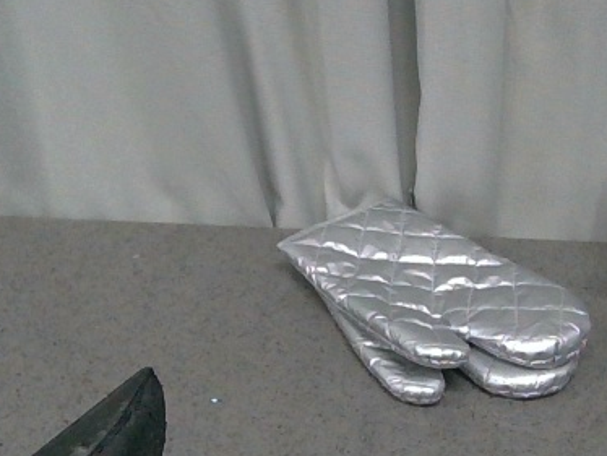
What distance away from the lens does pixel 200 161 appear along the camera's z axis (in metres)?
0.690

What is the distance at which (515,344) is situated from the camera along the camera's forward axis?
0.469 metres

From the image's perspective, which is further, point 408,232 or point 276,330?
point 408,232

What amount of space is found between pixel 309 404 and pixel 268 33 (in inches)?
13.60

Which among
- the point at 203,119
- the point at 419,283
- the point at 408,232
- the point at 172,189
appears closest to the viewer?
the point at 419,283

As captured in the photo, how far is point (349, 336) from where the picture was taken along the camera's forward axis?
1.741ft

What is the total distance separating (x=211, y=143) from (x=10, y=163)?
221mm

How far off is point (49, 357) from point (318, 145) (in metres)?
0.323

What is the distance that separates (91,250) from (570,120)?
0.495 m

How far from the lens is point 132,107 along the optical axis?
0.669m

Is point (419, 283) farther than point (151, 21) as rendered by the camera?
No

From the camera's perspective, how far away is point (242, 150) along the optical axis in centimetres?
67.6

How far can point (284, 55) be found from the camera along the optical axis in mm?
633

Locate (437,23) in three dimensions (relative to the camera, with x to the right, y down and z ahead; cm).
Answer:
(11.8, -17.9, 56.8)

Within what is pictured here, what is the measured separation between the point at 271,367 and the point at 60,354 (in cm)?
17.1

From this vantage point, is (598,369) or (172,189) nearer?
(598,369)

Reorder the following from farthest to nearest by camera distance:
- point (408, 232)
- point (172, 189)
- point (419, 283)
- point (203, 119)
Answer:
point (172, 189)
point (203, 119)
point (408, 232)
point (419, 283)

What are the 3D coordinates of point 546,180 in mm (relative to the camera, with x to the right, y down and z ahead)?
(249, -49, 649)

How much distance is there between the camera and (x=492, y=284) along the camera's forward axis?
54.3 cm

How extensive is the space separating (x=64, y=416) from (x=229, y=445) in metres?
0.125

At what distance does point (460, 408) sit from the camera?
18.55 inches

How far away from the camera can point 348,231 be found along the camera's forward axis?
2.054ft

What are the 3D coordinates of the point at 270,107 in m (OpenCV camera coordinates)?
(-0.032, -0.118, 0.656)
